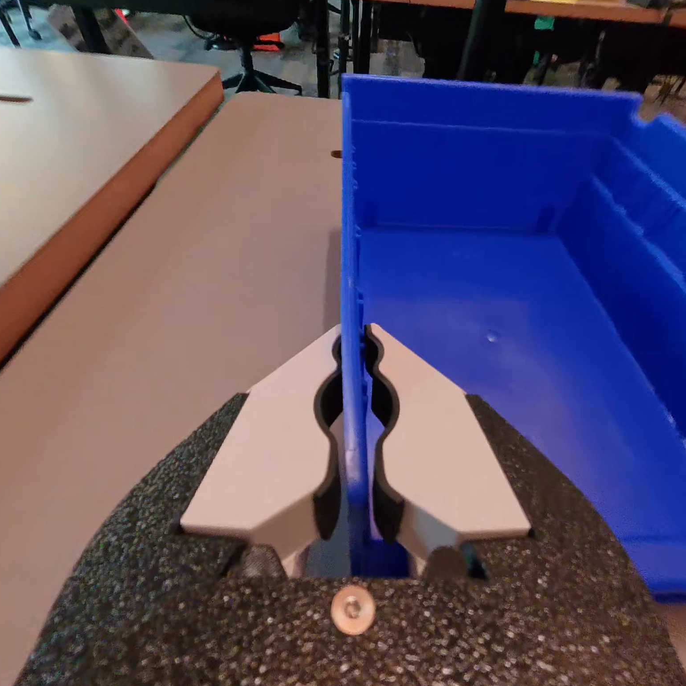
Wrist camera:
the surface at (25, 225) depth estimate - 27 cm.
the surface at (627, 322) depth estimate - 24 cm.
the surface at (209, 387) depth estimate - 21 cm.
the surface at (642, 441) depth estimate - 19 cm.
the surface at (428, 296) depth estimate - 26 cm.
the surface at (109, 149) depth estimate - 34 cm.
